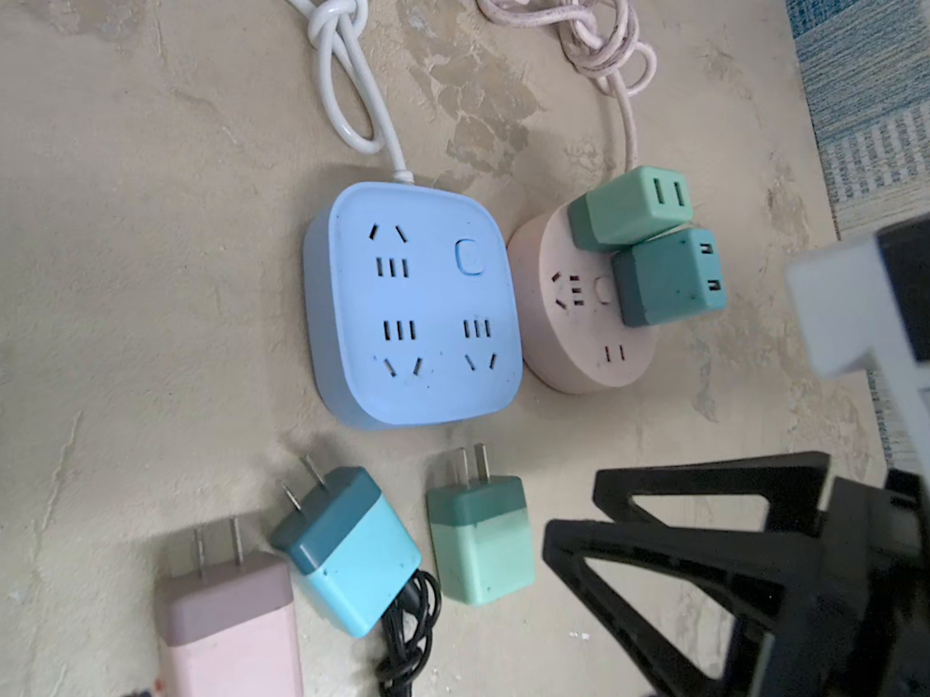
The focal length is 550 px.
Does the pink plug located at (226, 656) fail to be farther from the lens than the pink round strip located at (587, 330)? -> Yes.
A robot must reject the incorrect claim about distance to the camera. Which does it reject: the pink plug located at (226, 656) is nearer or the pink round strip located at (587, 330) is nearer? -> The pink round strip is nearer.
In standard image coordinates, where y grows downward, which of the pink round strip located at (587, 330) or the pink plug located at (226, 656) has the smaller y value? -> The pink round strip.
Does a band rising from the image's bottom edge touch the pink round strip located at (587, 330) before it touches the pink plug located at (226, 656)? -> No.
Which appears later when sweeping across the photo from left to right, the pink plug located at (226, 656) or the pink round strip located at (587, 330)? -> The pink round strip.
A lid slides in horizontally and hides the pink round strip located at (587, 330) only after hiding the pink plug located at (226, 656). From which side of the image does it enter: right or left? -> Left.
